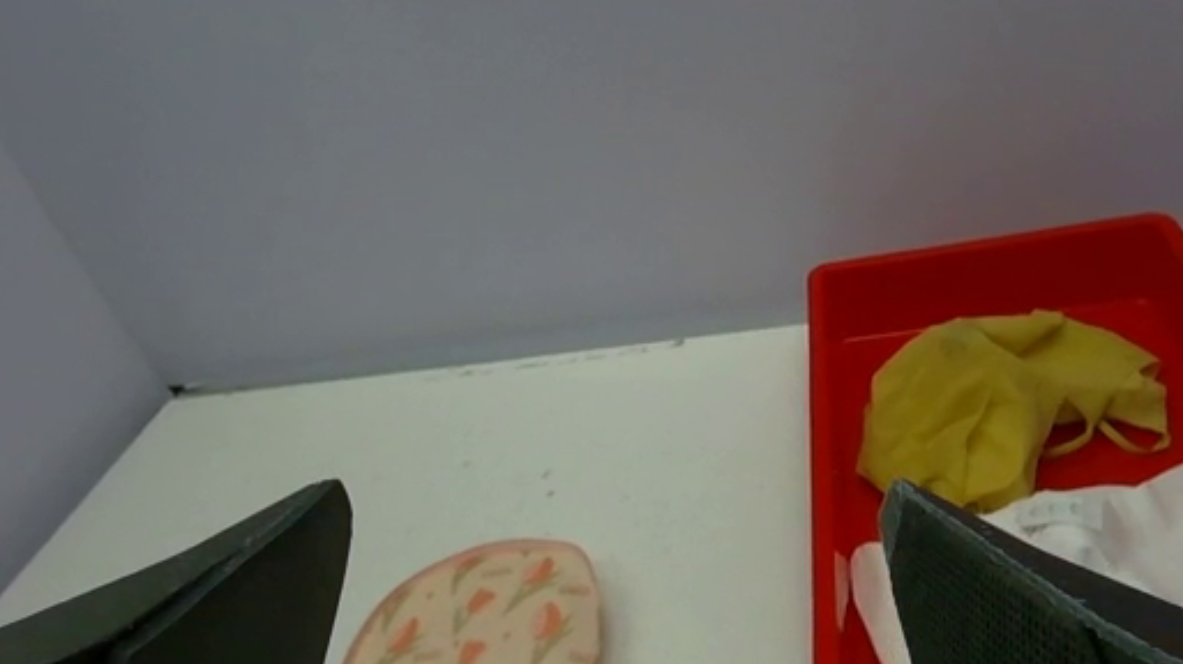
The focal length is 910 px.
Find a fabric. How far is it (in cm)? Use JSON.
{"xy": [969, 400], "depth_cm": 66.2}
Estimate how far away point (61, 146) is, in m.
0.965
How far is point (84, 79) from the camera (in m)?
0.906
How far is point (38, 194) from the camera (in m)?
1.014
